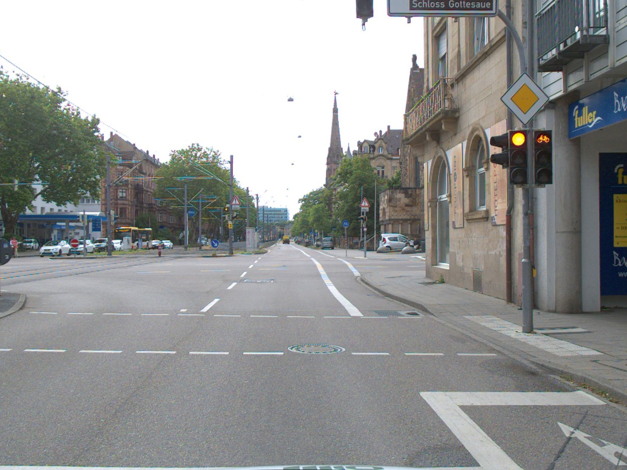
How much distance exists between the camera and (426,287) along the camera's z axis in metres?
18.4

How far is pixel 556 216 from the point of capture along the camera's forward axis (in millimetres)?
12434

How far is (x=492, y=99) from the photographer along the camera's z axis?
48.9ft

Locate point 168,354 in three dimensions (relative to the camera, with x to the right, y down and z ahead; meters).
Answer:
(-1.81, 1.42, 7.86)

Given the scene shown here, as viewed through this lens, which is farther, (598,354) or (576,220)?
(576,220)

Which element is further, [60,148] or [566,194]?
[60,148]

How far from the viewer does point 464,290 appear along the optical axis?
16.6 metres

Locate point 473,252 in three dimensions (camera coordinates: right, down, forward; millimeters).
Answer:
(4166, 441, 16579)

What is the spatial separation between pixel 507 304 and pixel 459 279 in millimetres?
4601

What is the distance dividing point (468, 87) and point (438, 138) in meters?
3.16

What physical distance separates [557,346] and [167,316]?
264 inches

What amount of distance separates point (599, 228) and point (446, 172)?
312 inches

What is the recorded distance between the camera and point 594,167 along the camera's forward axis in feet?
40.8

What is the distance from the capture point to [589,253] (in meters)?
12.4

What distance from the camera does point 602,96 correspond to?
11.0 meters

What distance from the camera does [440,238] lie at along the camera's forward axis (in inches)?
834

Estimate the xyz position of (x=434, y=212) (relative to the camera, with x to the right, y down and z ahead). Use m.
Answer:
(4.02, -0.71, 21.17)

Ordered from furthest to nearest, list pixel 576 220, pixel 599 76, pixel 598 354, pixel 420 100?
pixel 420 100 > pixel 576 220 > pixel 599 76 > pixel 598 354

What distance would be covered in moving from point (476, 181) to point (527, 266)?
435 centimetres

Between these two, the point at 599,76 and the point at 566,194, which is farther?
the point at 566,194

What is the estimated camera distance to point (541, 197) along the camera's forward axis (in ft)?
41.9

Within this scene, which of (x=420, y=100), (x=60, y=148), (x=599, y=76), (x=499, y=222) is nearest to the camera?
(x=599, y=76)

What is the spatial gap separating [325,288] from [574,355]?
12512 mm
